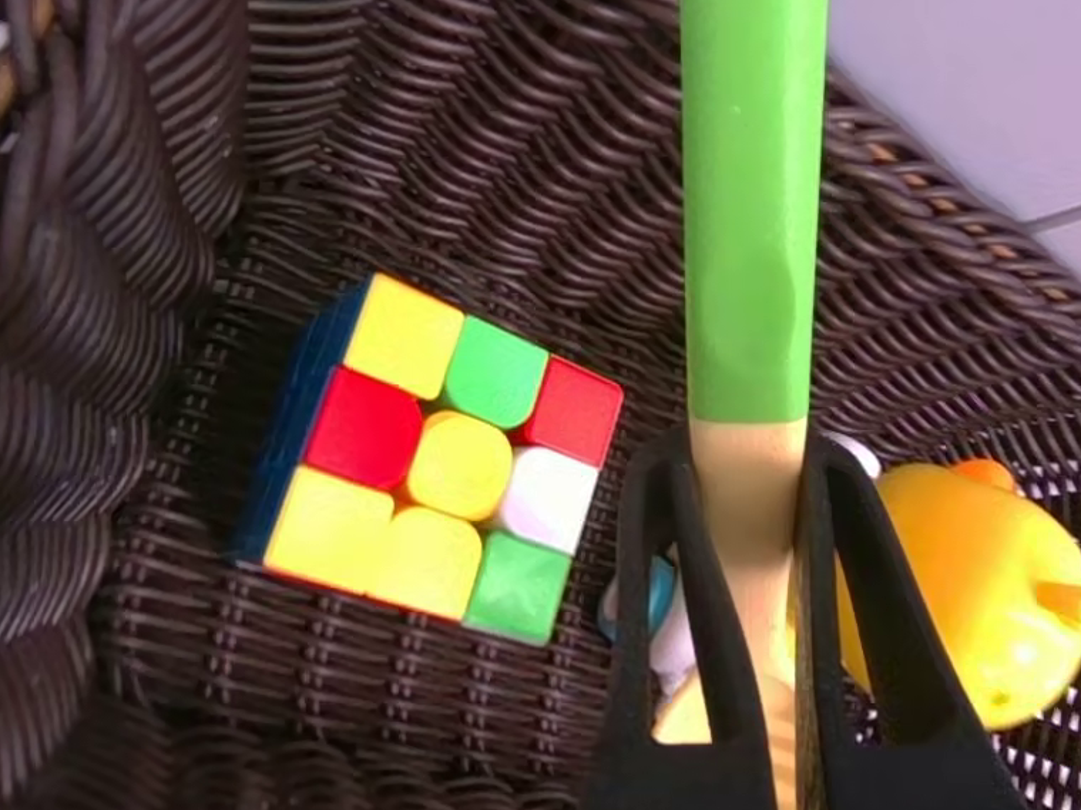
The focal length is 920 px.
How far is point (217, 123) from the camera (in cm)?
17.4
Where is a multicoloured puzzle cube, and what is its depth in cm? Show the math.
Position in the image: (440, 432)
Edge pixels: (387, 603), (476, 316)
Size in the image = √((476 - 387)² + (603 - 316)²) = 300 px
Physical size ≈ 5.5 cm
Depth = focal length · physical size / size in the image = 920 · 5.5 / 300 = 16.9 cm
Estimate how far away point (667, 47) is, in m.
0.169
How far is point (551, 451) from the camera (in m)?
0.182
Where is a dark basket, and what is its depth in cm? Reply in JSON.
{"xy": [143, 766], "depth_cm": 17.3}
